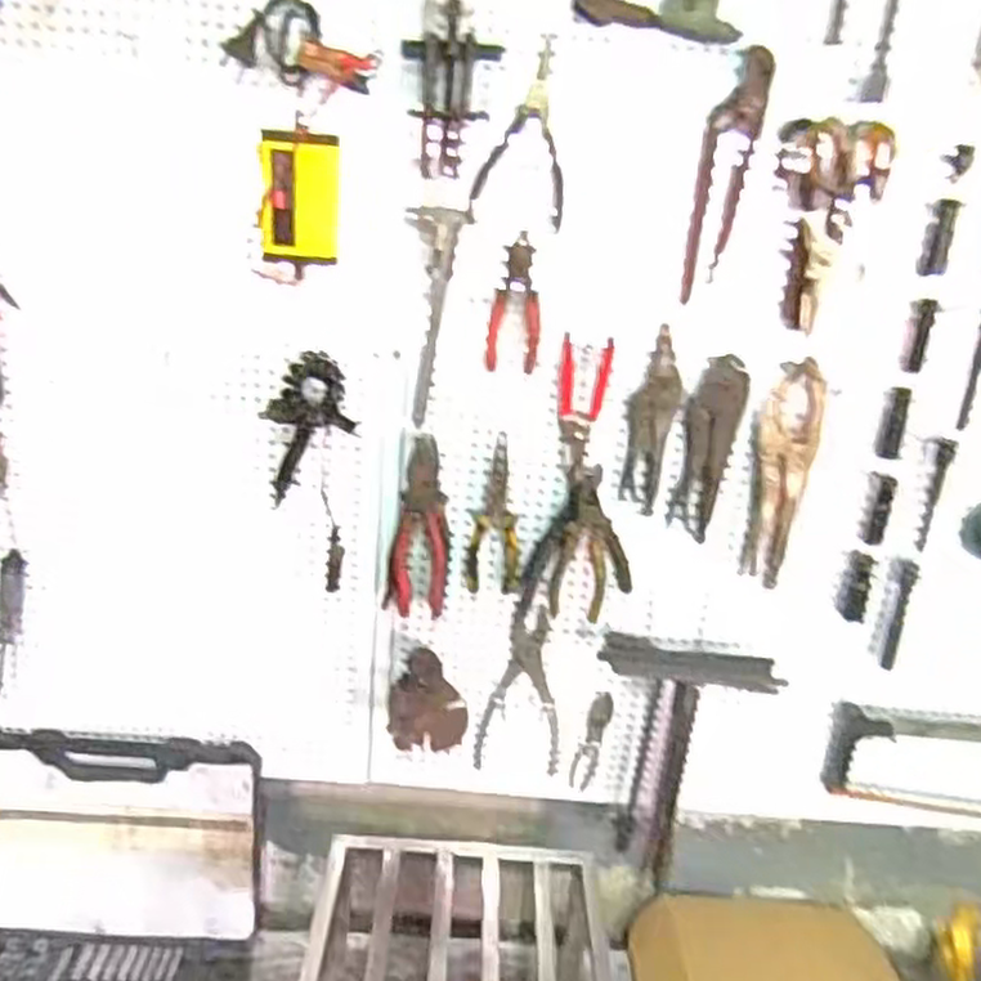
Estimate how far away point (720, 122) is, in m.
0.861
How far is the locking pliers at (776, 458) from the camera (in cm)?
97.6
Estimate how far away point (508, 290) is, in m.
0.923
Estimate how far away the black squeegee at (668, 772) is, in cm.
110.6
